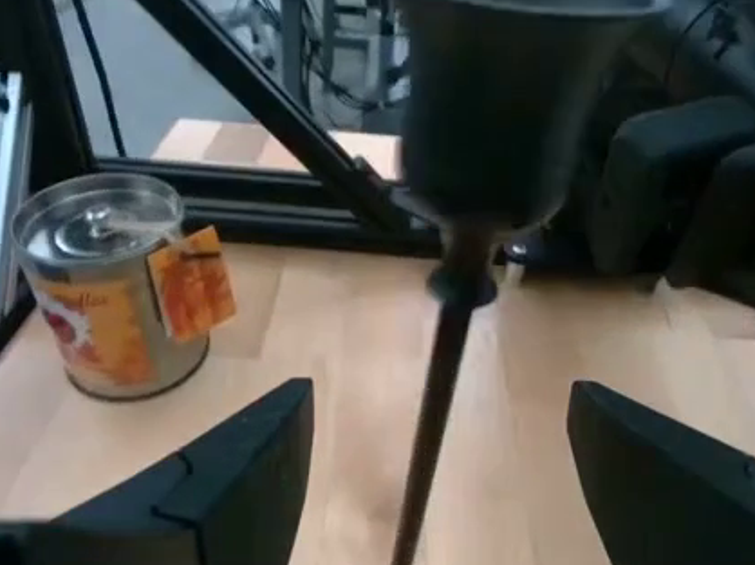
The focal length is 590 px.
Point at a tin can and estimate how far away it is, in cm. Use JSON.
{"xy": [100, 219], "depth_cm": 26.8}
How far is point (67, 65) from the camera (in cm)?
34.6
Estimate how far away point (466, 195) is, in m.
0.07
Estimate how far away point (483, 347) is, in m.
0.35
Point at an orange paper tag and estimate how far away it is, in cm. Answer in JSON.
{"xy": [188, 269], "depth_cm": 27.0}
